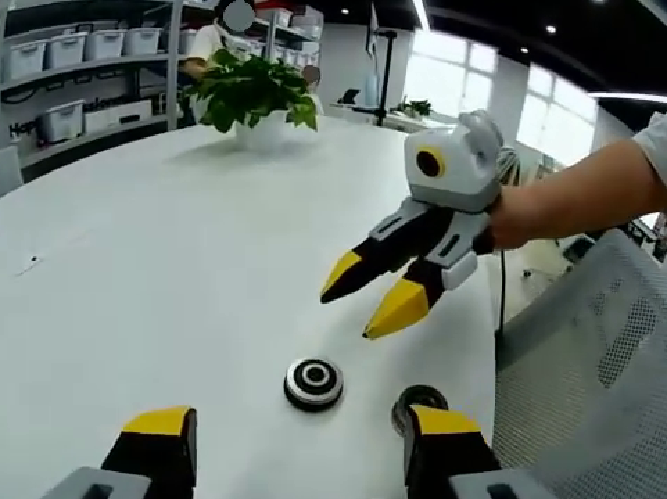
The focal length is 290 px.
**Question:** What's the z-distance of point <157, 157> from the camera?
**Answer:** 27.3 in.

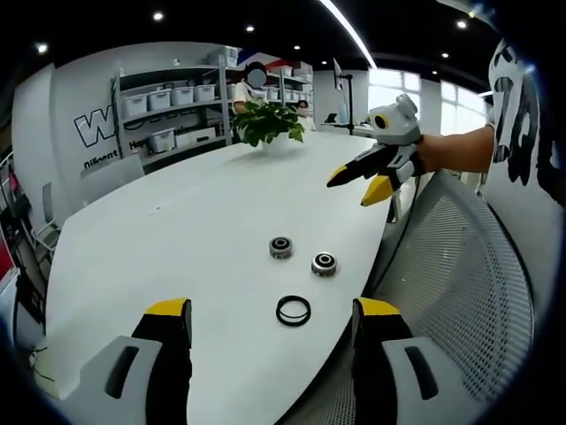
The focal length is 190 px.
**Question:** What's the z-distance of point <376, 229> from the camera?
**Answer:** 14.7 in.

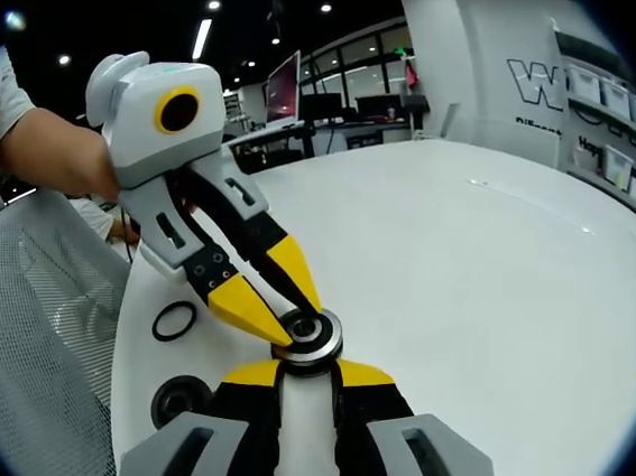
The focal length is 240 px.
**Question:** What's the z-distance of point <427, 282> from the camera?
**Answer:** 6.8 in.

